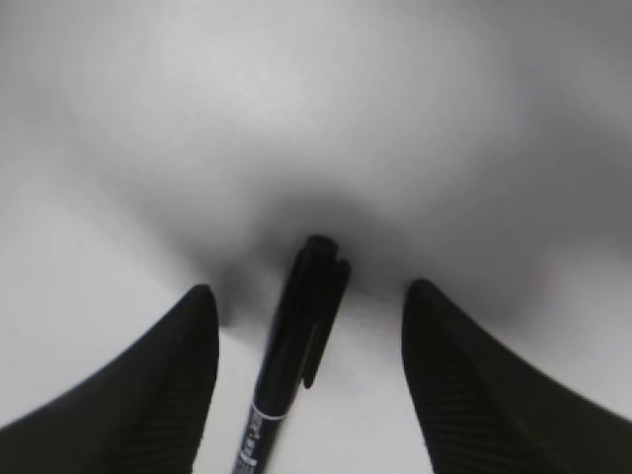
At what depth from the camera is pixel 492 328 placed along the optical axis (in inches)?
4.62

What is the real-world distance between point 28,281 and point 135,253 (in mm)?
32

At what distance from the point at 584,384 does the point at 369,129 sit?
8.3 centimetres

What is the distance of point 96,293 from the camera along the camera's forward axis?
0.126m

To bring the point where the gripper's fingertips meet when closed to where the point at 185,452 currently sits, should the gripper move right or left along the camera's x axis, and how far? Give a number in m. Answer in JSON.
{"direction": "left", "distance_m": 0.024}

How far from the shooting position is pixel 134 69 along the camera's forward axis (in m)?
0.103

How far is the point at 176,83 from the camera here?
103 mm

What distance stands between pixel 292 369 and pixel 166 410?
0.138 ft

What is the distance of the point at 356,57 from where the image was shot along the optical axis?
0.319ft

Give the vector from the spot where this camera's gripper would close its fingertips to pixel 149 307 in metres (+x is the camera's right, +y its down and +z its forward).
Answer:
(-0.042, -0.003, 0.005)

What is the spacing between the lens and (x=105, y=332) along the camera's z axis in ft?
0.428

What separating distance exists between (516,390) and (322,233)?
5.4cm

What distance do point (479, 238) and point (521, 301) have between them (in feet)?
0.063

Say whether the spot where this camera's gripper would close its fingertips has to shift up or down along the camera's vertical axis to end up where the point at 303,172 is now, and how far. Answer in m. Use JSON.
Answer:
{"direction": "up", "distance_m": 0.036}

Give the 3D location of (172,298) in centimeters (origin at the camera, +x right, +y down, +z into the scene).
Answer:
(-3.7, 2.0, 12.4)

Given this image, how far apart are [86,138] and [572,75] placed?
10.3 centimetres

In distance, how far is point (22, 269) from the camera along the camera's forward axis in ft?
0.412

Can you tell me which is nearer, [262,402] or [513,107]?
[513,107]

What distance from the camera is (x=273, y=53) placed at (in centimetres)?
9.9

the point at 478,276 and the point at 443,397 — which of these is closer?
the point at 443,397

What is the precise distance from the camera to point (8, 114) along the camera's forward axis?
11.0cm

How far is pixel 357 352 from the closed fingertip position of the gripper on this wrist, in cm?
1.5

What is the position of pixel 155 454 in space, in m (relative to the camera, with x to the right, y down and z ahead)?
(-0.026, 0.037, 0.077)

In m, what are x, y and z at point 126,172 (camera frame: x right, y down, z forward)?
(-0.044, -0.011, 0.112)
